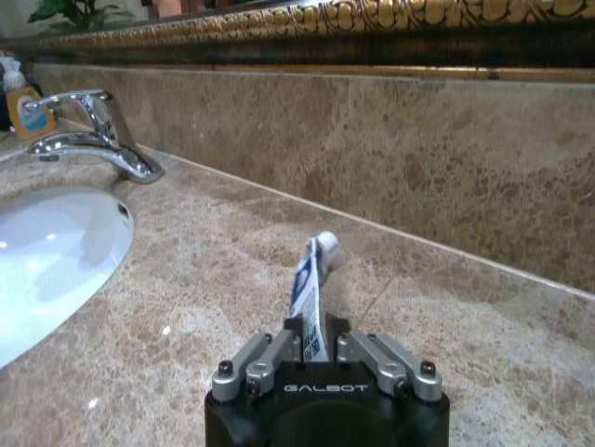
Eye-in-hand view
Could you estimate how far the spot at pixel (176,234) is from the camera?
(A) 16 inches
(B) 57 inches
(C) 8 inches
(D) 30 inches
(A) 16 inches
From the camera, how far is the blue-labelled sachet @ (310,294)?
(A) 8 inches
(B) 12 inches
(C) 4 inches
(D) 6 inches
(A) 8 inches
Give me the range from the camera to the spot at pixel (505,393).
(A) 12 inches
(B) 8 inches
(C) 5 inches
(B) 8 inches
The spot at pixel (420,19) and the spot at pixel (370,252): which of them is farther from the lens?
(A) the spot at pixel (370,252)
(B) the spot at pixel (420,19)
(A) the spot at pixel (370,252)
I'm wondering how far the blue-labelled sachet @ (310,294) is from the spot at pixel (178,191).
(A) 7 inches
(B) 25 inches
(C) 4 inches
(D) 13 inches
(D) 13 inches
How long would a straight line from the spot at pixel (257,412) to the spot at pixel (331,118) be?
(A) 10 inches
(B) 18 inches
(A) 10 inches
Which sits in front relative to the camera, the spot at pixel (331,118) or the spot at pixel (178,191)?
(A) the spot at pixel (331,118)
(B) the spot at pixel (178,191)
(A) the spot at pixel (331,118)
